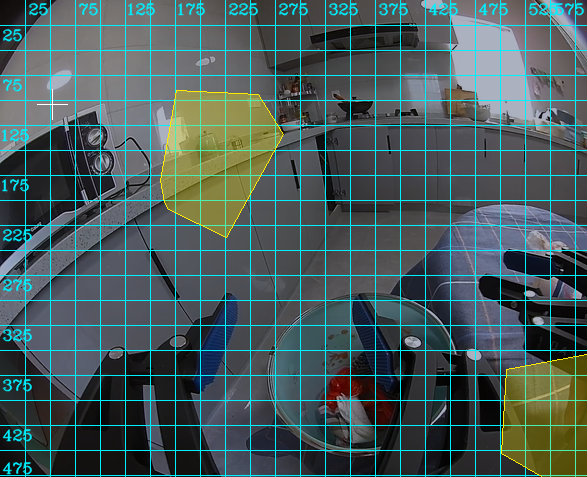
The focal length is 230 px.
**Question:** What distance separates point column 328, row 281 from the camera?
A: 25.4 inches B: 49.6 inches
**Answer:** B

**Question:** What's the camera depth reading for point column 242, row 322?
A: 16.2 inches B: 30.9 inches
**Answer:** B

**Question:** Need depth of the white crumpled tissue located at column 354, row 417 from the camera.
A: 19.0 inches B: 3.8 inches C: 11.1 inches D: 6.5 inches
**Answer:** C

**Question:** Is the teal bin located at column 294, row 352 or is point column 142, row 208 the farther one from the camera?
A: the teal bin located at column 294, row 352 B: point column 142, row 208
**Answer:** B

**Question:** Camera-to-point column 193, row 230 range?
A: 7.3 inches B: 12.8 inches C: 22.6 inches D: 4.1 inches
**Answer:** C

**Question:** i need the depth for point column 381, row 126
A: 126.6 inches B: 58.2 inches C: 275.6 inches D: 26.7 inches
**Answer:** B

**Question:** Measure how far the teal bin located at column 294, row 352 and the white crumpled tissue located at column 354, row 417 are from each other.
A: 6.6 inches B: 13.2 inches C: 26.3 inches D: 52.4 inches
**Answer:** A

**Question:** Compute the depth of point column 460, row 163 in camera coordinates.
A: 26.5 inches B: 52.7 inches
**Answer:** B

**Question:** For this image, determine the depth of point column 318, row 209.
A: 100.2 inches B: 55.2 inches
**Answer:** B

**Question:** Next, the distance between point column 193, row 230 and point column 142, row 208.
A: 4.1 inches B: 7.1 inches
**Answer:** B

